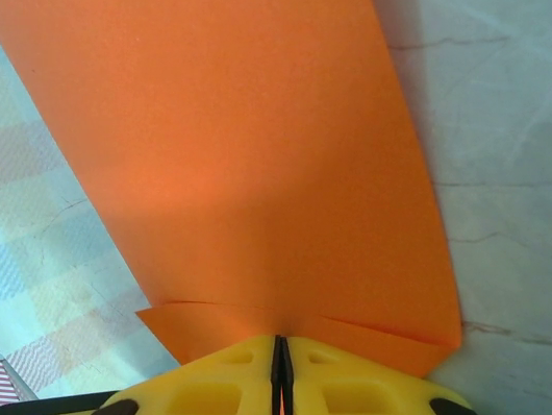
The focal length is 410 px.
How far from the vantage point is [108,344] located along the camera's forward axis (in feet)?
0.64

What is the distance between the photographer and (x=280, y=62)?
6.5 cm

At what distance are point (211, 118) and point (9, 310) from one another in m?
0.40

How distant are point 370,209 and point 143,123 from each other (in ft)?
0.19

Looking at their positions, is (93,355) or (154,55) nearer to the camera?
(154,55)

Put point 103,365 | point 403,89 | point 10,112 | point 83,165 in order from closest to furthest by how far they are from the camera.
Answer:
point 403,89
point 83,165
point 10,112
point 103,365

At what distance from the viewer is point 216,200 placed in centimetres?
9.0

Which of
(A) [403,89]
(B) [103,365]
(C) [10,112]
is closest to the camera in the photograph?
(A) [403,89]

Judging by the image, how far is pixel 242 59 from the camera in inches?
2.75

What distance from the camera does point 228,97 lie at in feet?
0.25

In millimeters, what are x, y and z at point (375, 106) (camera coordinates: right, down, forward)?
(14, -14, 58)

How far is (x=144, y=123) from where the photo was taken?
9.4cm

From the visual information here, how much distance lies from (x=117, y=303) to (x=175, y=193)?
0.09 m

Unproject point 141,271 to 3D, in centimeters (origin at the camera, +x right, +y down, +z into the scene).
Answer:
(-4.2, 2.0, 12.8)

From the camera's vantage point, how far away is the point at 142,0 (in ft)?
0.26

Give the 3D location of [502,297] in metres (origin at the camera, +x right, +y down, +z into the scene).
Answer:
(0.031, 0.012, 0.056)

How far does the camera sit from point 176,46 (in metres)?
0.08

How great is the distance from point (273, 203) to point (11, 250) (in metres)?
0.26

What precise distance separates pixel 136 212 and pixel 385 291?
0.239 feet

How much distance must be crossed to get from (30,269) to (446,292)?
26.5 centimetres

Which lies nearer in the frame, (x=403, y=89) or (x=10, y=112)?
(x=403, y=89)

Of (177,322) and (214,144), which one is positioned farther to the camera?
(177,322)

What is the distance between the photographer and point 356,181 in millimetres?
66
